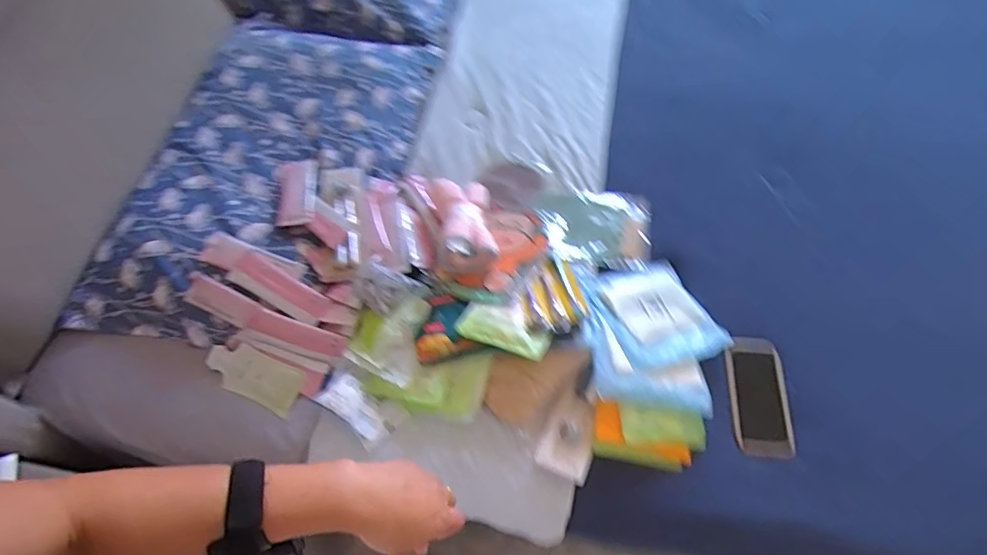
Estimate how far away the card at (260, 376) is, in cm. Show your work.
Opposite edges: (209, 353), (297, 397)
Physical size across the line of sight: about 16.1 cm
Size in the image = sqrt((297 - 209)^2 + (397 - 353)^2) = 98 px
Focal length: about 520 px
Depth = focal length * physical size / size in the image = 520 * 16.1 / 98 = 85.4 cm
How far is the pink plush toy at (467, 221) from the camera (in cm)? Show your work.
Opposite edges: (446, 179), (459, 275)
Physical size across the line of sight: about 17.3 cm
Size in the image = sqrt((459 - 446)^2 + (275 - 179)^2) = 97 px
Depth = focal length * physical size / size in the image = 520 * 17.3 / 97 = 92.7 cm
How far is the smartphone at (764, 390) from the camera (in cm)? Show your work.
Opposite edges: (749, 337), (768, 458)
Physical size across the line of sight: about 19.3 cm
Size in the image = sqrt((768 - 749)^2 + (458 - 337)^2) = 122 px
Depth = focal length * physical size / size in the image = 520 * 19.3 / 122 = 82.3 cm
